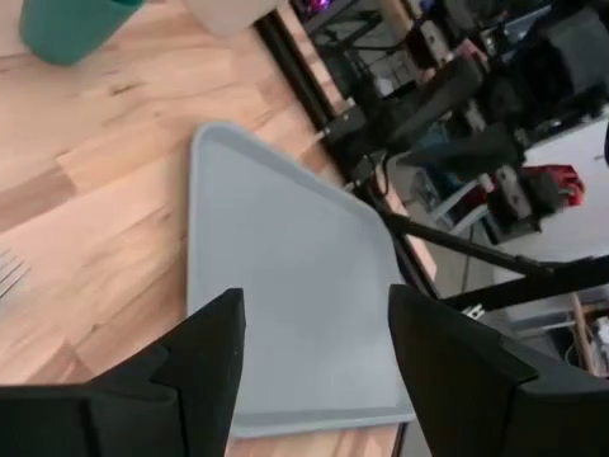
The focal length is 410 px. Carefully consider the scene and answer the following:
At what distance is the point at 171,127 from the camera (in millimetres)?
465

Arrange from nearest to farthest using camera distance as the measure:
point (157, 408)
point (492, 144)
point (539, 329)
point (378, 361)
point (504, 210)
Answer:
1. point (157, 408)
2. point (492, 144)
3. point (504, 210)
4. point (378, 361)
5. point (539, 329)

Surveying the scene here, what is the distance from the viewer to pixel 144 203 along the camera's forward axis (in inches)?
15.60

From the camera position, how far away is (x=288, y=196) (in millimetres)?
604

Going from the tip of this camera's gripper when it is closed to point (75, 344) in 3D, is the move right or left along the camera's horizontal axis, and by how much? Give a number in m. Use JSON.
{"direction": "left", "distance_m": 0.177}

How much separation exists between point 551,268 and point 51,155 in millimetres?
757

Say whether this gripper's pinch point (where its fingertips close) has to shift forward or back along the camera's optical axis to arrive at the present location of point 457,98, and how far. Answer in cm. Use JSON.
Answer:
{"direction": "forward", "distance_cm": 21.0}

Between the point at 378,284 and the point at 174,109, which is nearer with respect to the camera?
the point at 174,109

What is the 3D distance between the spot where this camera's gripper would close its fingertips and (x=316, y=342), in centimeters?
44.1

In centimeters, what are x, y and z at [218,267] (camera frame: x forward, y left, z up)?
(44.2, 9.4, -4.2)

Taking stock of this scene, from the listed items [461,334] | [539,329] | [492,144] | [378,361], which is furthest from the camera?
[539,329]

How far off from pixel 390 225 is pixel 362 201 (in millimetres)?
76

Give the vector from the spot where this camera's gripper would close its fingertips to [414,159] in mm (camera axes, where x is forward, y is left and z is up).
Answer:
(195, -76, 70)

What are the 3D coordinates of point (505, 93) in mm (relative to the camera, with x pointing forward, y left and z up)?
(314, -149, 100)

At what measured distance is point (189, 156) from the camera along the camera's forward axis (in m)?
0.441

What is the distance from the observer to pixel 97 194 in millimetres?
358

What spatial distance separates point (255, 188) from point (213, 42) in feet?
0.773

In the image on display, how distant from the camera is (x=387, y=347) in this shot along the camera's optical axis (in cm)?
67.5

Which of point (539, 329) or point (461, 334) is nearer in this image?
point (461, 334)

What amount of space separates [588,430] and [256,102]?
2.066 feet

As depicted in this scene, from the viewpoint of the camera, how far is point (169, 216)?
1.364 ft

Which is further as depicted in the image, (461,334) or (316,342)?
(316,342)

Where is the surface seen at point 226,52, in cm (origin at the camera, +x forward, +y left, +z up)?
(61.4, 11.8, 26.5)

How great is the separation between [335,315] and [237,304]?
1.673 feet

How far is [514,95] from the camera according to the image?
0.313 meters

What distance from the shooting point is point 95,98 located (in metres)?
0.394
